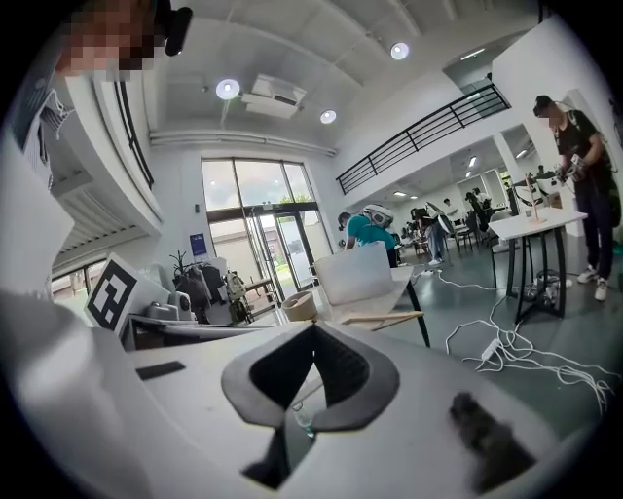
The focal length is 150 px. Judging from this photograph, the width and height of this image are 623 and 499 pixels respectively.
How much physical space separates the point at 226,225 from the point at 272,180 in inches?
85.88

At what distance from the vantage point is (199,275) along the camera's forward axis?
2.359 metres

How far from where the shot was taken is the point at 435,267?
8.222 ft

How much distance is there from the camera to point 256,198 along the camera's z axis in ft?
13.444

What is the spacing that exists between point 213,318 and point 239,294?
811mm

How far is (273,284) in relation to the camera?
3479 millimetres

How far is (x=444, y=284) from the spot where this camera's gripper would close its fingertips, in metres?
2.612

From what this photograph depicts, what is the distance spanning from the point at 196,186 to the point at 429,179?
790.1 centimetres

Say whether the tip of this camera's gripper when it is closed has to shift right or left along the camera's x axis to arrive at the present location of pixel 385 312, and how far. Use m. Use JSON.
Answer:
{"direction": "right", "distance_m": 0.274}

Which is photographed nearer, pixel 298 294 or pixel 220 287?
pixel 298 294

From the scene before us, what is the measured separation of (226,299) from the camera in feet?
8.729

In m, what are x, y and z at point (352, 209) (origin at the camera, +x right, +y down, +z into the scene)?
(1.614, -1.695, 6.106)

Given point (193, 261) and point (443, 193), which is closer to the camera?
point (193, 261)

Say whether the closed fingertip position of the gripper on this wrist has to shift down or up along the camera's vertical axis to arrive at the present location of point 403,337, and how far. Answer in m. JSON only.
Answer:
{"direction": "down", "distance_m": 0.822}

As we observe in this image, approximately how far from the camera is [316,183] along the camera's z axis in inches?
207.50

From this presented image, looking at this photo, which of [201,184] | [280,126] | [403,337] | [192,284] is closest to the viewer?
[403,337]

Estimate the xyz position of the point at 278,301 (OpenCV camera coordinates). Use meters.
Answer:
(-0.915, 1.336, 3.507)

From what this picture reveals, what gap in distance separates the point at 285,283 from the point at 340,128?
6.369m

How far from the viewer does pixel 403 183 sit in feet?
14.988

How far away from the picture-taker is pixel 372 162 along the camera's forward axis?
463.2cm

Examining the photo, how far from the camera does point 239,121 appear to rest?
351.3cm

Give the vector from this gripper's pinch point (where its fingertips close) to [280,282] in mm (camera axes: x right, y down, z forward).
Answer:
(-976, 909, 3957)

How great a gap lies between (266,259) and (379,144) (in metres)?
5.219

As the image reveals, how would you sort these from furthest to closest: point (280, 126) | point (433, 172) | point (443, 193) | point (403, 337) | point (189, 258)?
1. point (443, 193)
2. point (280, 126)
3. point (433, 172)
4. point (189, 258)
5. point (403, 337)

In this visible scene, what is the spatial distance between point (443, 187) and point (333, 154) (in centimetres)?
570.2

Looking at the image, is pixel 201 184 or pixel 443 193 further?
pixel 443 193

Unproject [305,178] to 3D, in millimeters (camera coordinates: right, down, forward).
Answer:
(-400, -2725, 5430)
